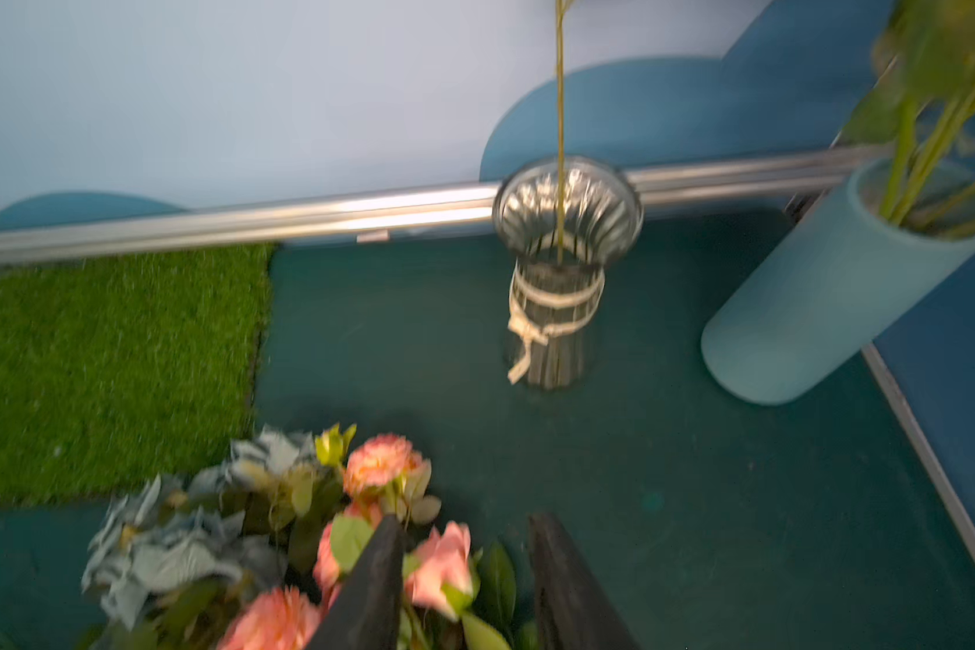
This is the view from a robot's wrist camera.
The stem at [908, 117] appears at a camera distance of 0.191 m.
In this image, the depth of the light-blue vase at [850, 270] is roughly 0.249 m.
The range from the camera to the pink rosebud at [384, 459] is 0.360 m.
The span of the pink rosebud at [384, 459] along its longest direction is 0.067 m.
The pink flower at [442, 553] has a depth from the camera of 0.324 m.
